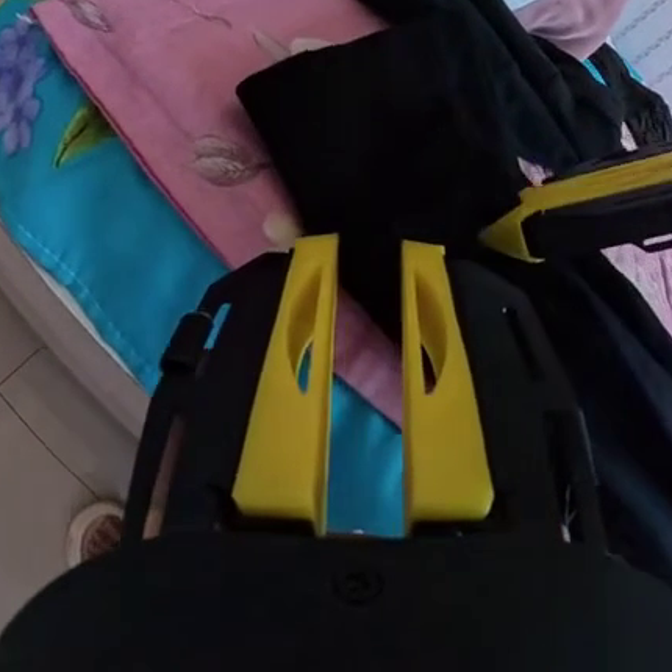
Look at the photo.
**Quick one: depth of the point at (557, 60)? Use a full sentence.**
The point at (557, 60) sits 0.372m from the camera.

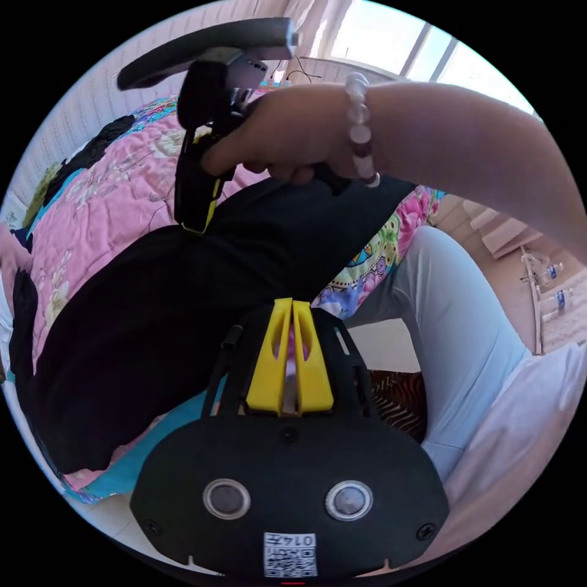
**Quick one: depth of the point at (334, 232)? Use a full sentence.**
The point at (334, 232) sits 0.220m from the camera.

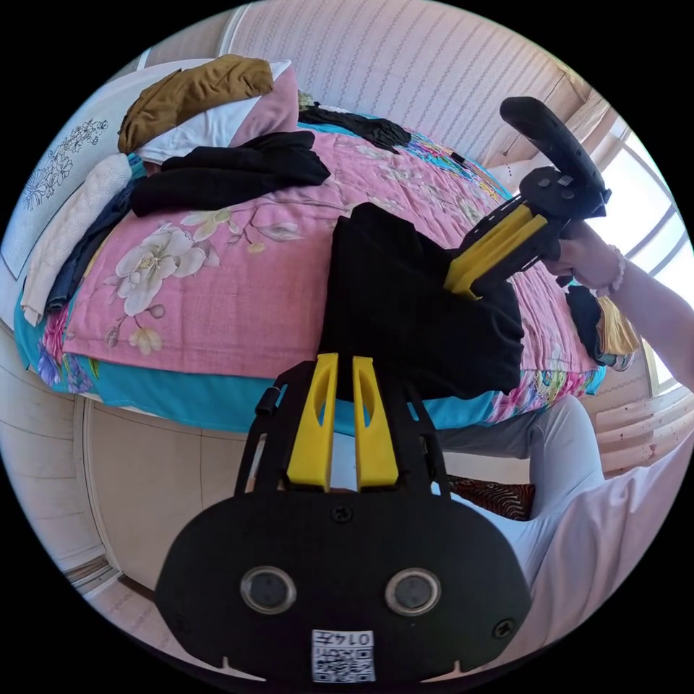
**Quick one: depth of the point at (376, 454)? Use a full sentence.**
The point at (376, 454) sits 0.068m from the camera.

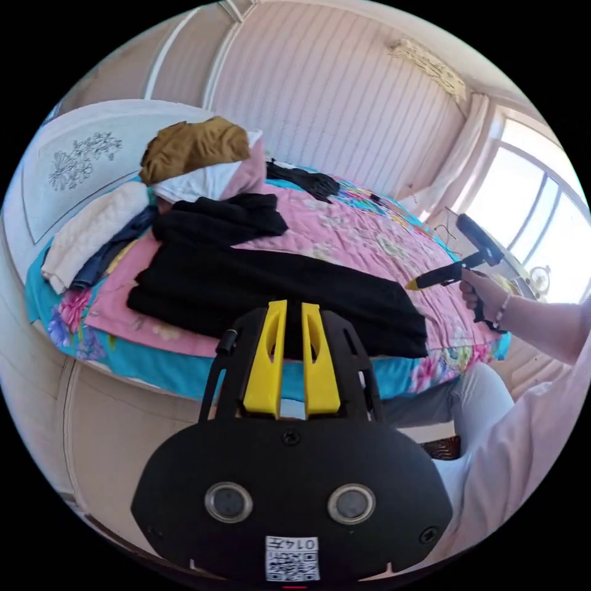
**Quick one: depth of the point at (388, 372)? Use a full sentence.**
The point at (388, 372) sits 0.328m from the camera.

